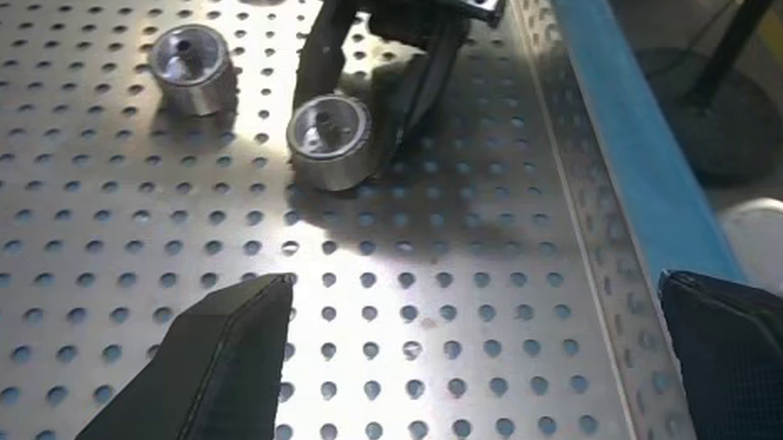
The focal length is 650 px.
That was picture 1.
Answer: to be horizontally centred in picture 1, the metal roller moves right.
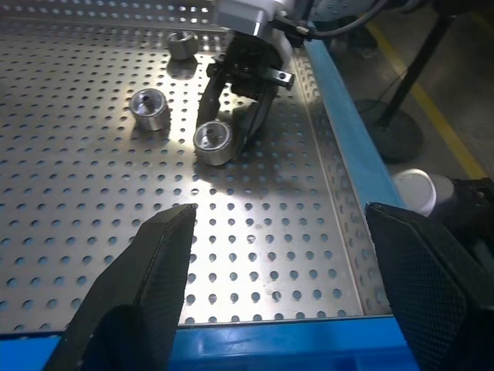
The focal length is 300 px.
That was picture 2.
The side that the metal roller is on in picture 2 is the left.
